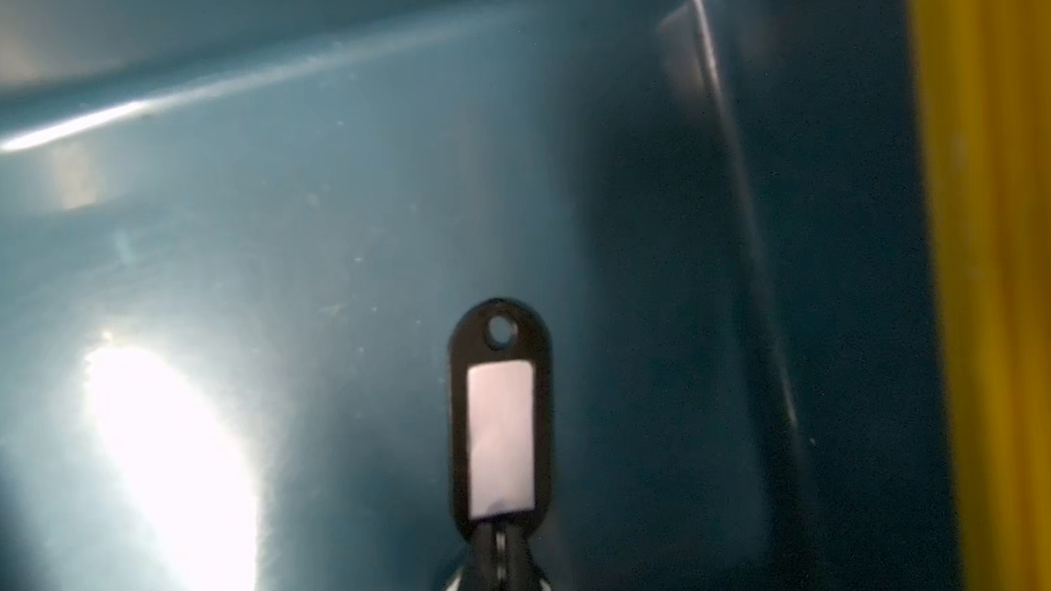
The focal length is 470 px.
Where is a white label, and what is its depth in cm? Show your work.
Position in the image: (500, 435)
Edge pixels: (467, 440), (534, 439)
Size in the image = √((534 - 467)² + (440 - 439)²) = 67 px
True size ≈ 1.4 cm
Depth = focal length · true size / size in the image = 470 · 1.4 / 67 = 9.8 cm
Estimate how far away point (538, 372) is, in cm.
9.4
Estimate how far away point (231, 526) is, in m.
0.092
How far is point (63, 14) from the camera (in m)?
0.068
